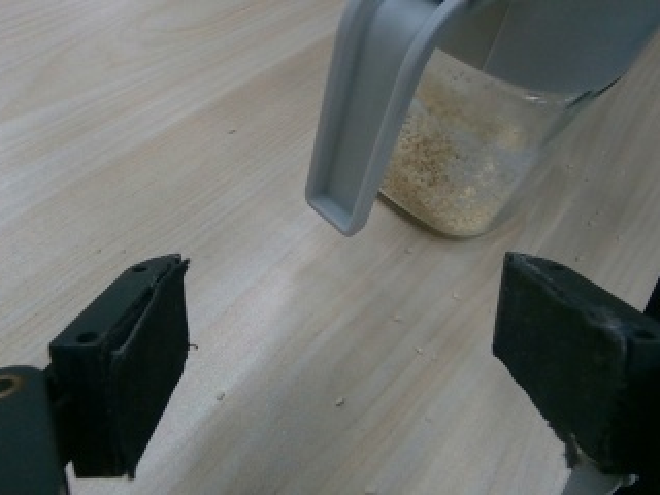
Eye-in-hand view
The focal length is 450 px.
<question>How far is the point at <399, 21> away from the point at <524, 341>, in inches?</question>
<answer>3</answer>
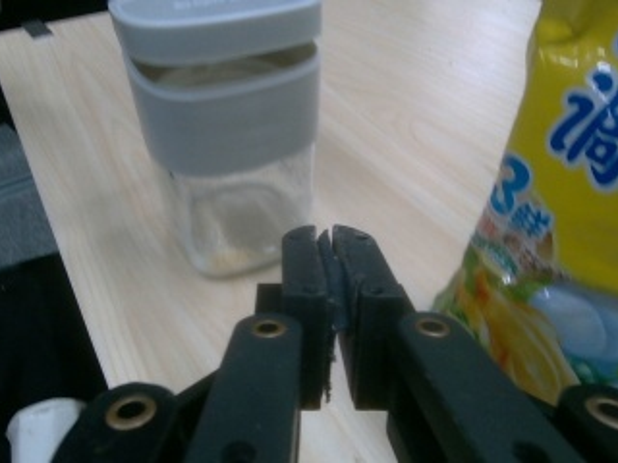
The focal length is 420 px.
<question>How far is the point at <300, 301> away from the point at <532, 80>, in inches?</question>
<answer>4</answer>
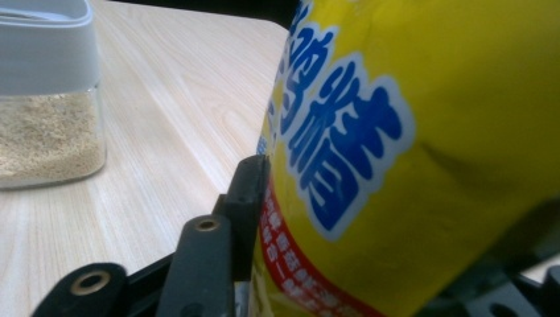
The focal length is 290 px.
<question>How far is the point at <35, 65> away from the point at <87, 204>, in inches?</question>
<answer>3</answer>
